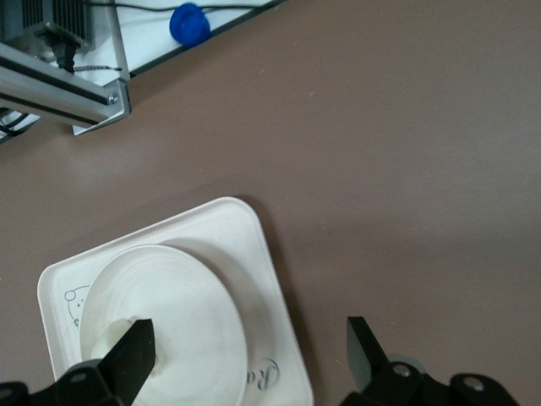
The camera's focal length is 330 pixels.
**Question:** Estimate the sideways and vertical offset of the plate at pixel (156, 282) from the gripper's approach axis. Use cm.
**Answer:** Left 11.0 cm, then down 4.4 cm

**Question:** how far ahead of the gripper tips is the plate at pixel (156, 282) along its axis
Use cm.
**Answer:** 17.8 cm

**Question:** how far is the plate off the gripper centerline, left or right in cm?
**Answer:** Left 11.0 cm

